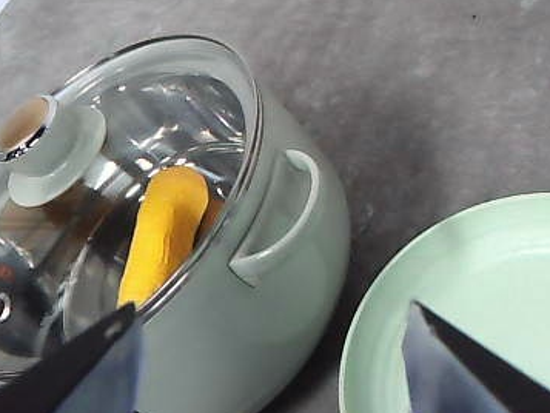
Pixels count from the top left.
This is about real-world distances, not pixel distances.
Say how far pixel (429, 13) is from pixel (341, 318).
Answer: 27.2 centimeters.
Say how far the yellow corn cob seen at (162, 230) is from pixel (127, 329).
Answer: 33.4 centimeters.
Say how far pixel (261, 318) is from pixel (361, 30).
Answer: 32.0 centimeters.
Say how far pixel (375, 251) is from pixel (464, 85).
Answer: 14.3 centimeters.
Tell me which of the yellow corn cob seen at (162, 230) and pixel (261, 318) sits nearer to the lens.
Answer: Pixel (261, 318).
